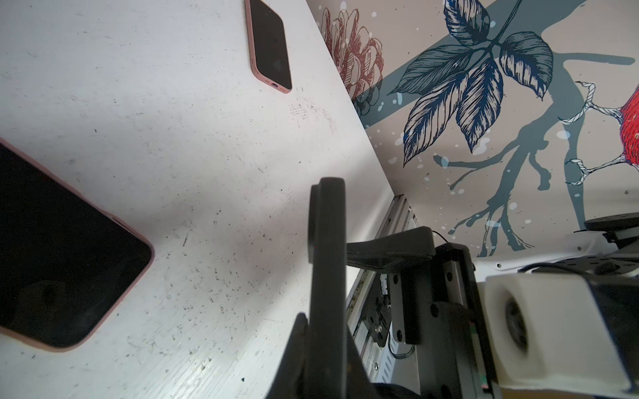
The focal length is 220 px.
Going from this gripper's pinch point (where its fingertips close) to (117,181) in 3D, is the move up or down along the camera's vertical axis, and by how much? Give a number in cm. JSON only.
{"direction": "up", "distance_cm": 6.1}

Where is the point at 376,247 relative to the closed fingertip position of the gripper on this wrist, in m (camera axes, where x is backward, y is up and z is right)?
(-0.062, 0.016, 0.041)

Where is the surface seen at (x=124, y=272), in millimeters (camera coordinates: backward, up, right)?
(-164, -53, -141)

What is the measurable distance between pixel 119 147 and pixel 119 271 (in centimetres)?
9.5

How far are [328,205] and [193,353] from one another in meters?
0.199

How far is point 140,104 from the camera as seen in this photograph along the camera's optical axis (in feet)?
0.686

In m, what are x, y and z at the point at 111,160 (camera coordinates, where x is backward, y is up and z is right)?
(-0.182, 0.026, -0.168)

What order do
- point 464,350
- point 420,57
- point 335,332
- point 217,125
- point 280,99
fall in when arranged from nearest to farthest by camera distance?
1. point 335,332
2. point 464,350
3. point 217,125
4. point 280,99
5. point 420,57

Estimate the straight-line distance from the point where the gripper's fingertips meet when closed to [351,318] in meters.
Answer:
0.296

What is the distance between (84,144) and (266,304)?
0.208 metres

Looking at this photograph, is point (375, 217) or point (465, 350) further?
point (375, 217)

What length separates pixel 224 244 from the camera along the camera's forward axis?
23.4 centimetres

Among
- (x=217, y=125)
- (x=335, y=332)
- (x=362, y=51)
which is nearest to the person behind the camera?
(x=335, y=332)

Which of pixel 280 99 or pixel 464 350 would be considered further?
pixel 280 99

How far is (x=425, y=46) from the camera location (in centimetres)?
50.7

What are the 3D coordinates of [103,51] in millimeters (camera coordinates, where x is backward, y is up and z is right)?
(-198, 119, -190)

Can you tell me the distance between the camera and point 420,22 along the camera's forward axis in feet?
1.622

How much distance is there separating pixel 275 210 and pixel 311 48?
0.382 meters

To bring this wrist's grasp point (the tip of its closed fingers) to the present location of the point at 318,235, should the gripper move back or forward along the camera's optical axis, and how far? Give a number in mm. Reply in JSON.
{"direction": "back", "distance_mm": 24}

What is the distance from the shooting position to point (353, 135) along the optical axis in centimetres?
53.4

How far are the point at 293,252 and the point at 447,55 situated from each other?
1.687ft

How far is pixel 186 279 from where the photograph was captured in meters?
0.200

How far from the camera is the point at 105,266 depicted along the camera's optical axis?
0.157 meters

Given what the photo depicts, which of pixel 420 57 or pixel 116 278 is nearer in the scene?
pixel 116 278

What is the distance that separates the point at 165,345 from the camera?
177mm

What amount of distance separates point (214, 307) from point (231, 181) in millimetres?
124

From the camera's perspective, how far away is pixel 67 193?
15.2cm
